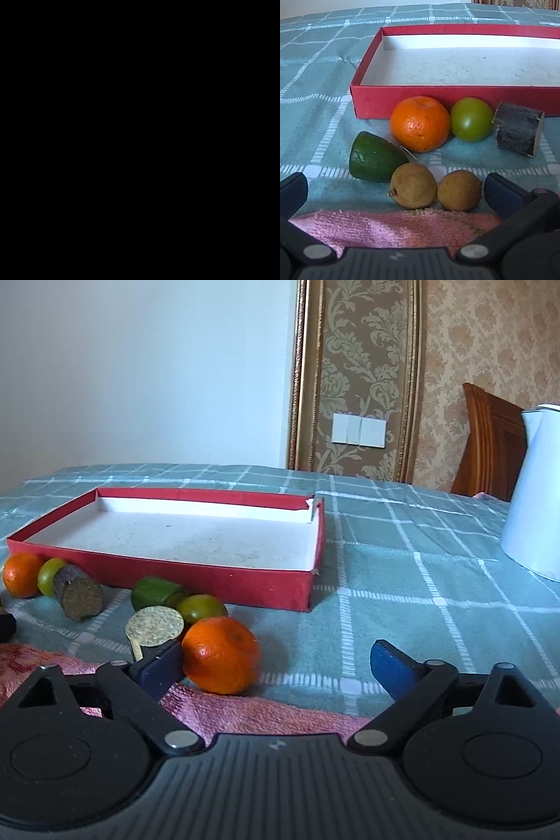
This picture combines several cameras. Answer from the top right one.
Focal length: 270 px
The green fruit located at (472, 119) — how wide is it in reality (cm)? Number only.
3.1
Depth reading at the green fruit located at (472, 119) (cm)? Number only.
18.7
